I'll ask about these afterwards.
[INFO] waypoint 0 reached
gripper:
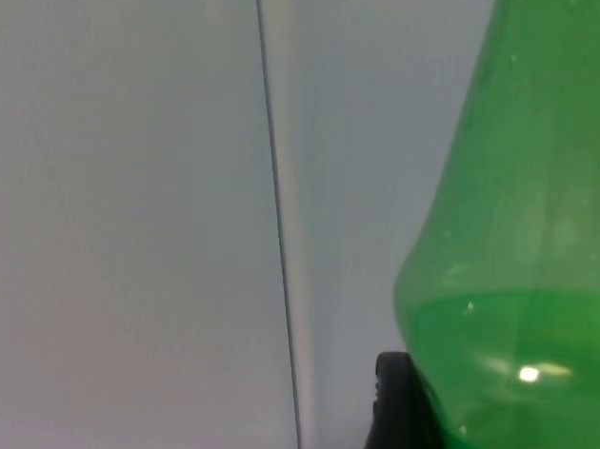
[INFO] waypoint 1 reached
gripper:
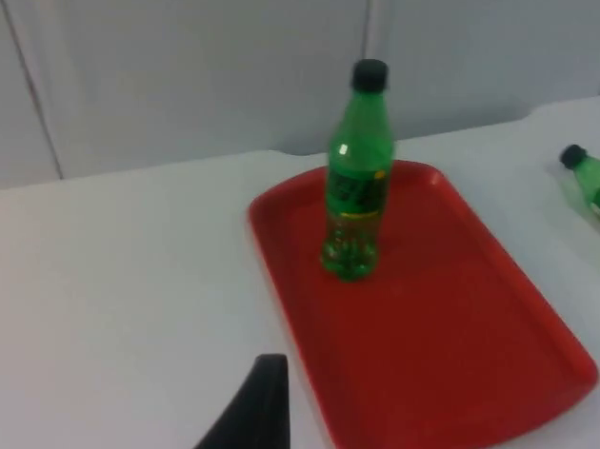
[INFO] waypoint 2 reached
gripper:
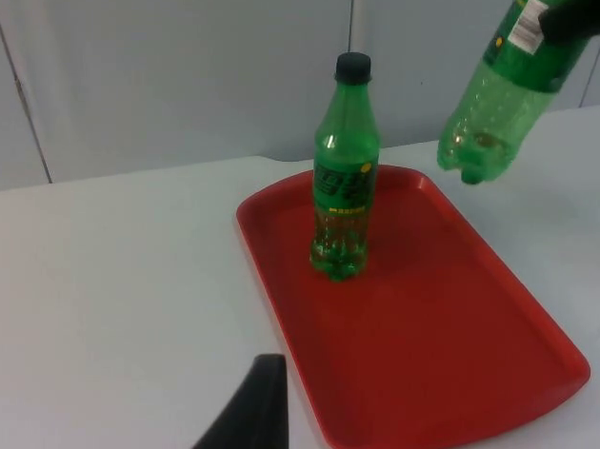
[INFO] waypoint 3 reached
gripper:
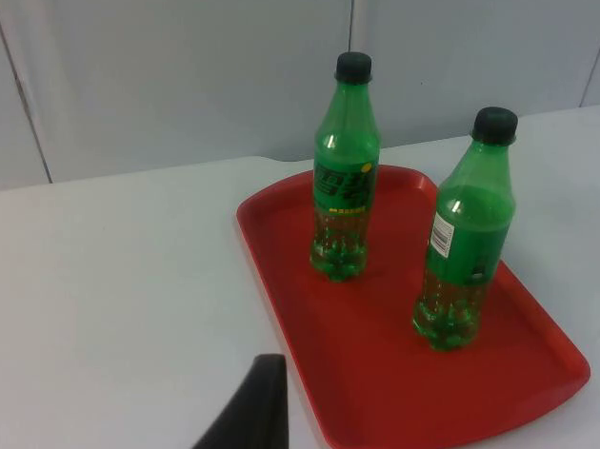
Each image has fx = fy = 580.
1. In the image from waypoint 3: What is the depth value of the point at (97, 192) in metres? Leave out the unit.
0.739
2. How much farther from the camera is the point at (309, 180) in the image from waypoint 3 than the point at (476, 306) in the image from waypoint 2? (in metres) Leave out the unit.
0.122
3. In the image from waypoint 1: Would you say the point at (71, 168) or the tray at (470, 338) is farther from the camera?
point at (71, 168)
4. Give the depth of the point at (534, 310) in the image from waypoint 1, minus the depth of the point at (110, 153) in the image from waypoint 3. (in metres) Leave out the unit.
-0.156
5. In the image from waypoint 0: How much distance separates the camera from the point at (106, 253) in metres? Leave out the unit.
0.276
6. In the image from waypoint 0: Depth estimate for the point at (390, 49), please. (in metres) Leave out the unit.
0.338
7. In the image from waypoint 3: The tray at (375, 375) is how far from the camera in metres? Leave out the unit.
0.530
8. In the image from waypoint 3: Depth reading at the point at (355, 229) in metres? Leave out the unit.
0.582
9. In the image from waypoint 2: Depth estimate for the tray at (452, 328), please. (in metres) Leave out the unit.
0.574
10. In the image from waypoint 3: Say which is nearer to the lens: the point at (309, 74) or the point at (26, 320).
point at (26, 320)
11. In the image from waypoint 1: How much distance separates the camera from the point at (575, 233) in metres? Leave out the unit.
0.679
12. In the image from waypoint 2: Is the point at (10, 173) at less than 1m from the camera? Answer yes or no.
Yes.
